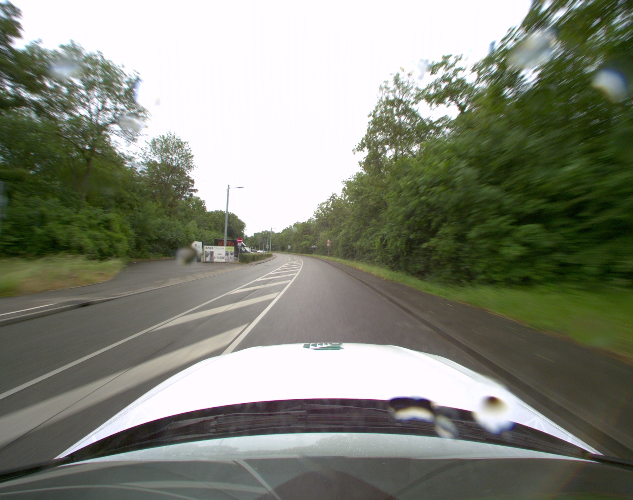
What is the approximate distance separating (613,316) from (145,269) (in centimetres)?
2379

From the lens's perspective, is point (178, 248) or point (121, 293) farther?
point (178, 248)

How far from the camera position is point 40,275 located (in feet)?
30.8

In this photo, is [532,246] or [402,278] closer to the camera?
[532,246]

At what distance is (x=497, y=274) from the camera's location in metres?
6.93

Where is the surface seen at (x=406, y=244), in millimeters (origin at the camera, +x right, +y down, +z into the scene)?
(5117, -296, 13772)

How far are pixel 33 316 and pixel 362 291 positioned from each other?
355 inches

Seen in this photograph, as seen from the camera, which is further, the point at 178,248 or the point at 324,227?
the point at 324,227

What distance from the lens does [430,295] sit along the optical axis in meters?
7.59

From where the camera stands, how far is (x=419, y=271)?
13.3 m

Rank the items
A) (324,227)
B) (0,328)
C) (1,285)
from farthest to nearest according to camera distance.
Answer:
(324,227)
(1,285)
(0,328)

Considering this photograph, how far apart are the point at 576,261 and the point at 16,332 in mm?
12200

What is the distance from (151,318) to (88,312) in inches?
83.2

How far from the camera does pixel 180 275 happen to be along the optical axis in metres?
15.5

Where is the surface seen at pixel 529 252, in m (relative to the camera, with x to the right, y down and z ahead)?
(6.30, 0.07, 7.09)

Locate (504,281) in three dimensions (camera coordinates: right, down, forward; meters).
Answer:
(5.39, 0.90, 6.89)

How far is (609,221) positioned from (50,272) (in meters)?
18.6

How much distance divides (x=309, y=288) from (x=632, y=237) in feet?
30.3

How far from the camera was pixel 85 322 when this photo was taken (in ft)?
17.9

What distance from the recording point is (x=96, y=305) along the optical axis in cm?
720

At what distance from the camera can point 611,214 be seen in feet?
17.0

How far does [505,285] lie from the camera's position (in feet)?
24.8

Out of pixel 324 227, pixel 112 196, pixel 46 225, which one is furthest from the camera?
pixel 324 227
